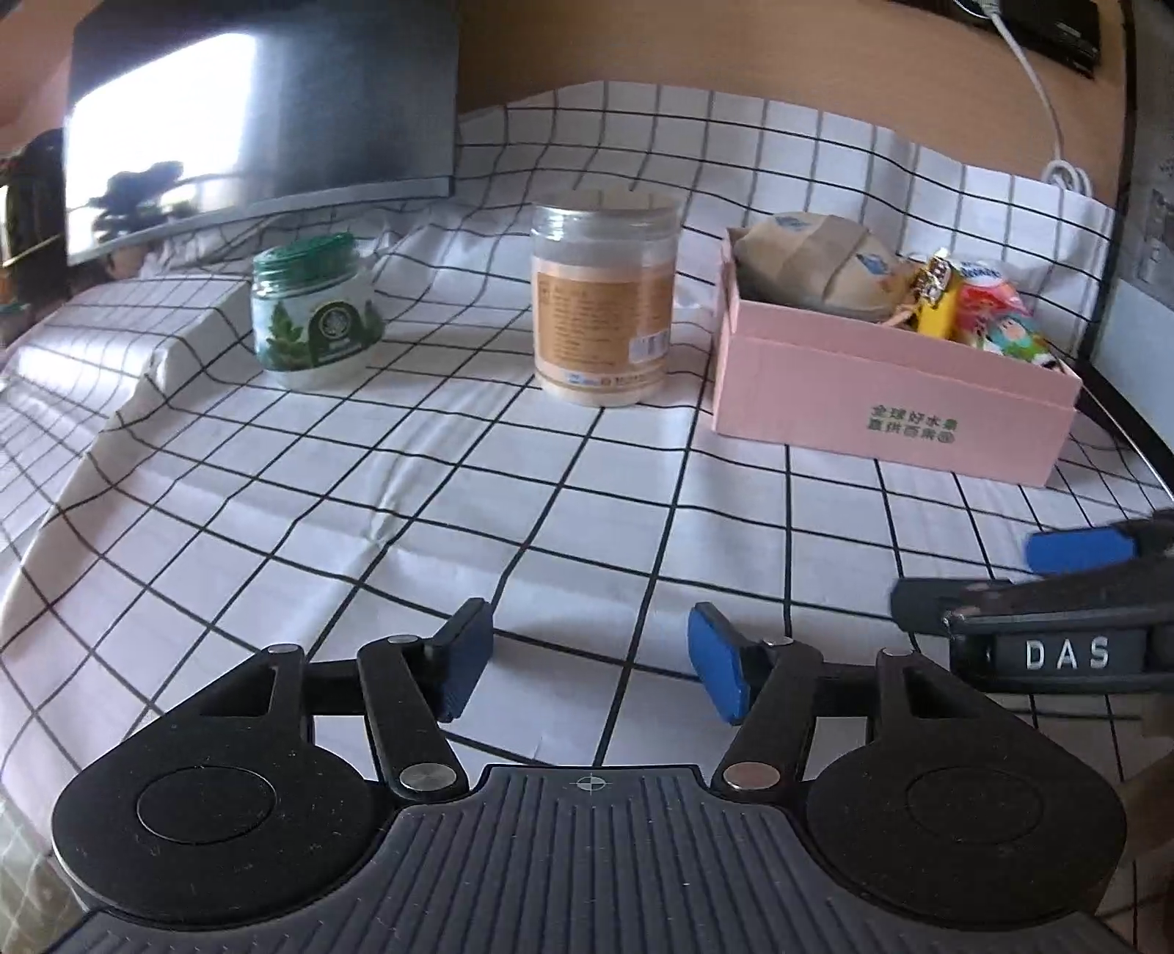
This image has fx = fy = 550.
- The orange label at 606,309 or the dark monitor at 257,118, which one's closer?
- The orange label
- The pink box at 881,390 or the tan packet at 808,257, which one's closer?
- The pink box
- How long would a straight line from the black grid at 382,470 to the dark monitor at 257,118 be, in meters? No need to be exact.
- ~0.40 m
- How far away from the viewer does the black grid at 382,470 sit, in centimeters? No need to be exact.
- ~23 cm
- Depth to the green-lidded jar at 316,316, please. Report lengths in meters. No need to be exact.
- ~0.26 m
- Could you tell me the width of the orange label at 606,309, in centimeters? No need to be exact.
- ~7 cm
